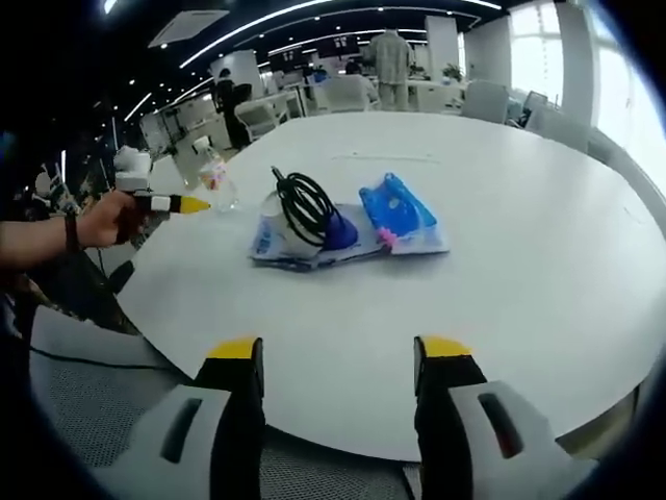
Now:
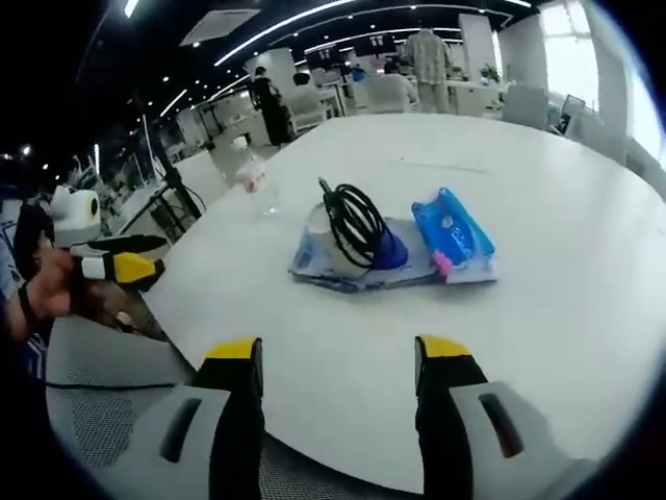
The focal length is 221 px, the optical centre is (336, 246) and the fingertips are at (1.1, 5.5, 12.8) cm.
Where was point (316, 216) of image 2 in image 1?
[270, 202]
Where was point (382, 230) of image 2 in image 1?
[331, 212]
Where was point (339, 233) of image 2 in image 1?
[291, 215]
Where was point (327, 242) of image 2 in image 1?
[280, 224]
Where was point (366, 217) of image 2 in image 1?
[317, 202]
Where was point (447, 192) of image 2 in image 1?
[393, 176]
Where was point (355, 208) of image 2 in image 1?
[306, 194]
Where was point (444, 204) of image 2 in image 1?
[390, 187]
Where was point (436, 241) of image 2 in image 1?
[382, 219]
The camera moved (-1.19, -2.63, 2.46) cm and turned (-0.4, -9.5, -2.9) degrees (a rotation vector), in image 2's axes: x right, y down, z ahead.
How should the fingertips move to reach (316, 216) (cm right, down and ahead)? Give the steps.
In image 1: (270, 202)
Lens distortion: too large to triangulate
Depth ≈ 25.1 cm
Right of the camera = (x − centre x) × depth ÷ focal length = (316 − 336) × 25.1 ÷ 221 = -2.3 cm
Down from the camera = (y − centre y) × depth ÷ focal length = (216 − 246) × 25.1 ÷ 221 = -3.4 cm
Offset = (right, down, depth) − fingertips = (-2.3, -3.4, 25.1) − (1.1, 5.5, 12.8) = (-3.4, -8.9, 12.3) cm
Would closing now pinch that exact spot? no
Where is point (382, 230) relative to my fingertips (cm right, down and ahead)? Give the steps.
In image 1: (331, 212)
Lens distortion: small
Without the rotation = (331, 212) rotated by (0.4, 9.5, 2.9) degrees = (370, 211)
Disparity in y = 211 − 230 = -19 px
Pixels from centre = 211 − 246 = -35 px
Depth = (focal length × move down − pixels from centre × move ahead) ÷ disparity = (221 × (-2.63) − (-35) × 2.46) ÷ (-19) = (-581.23 − (-86.1)) ÷ (-19) = -495.13 ÷ (-19) = 26.1 cm
Right of the camera = (x − centre x) × depth ÷ focal length = (382 − 336) × 26.1 ÷ 221 = 5.4 cm
Down from the camera = (y − centre y) × depth ÷ focal length = (230 − 246) × 26.1 ÷ 221 = -1.9 cm
Offset = (right, down, depth) − fingertips = (5.4, -1.9, 26.1) − (1.1, 5.5, 12.8) = (4.3, -7.4, 13.3) cm
Would closing now pinch that exact spot? no
